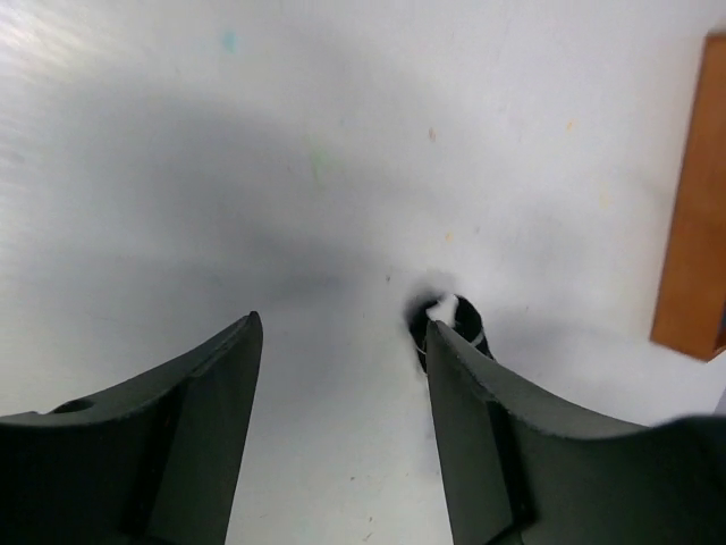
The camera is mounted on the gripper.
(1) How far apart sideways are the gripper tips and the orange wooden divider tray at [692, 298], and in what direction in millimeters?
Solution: 286 millimetres right.
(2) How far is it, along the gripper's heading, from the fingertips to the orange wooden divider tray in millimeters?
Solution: 145 millimetres.
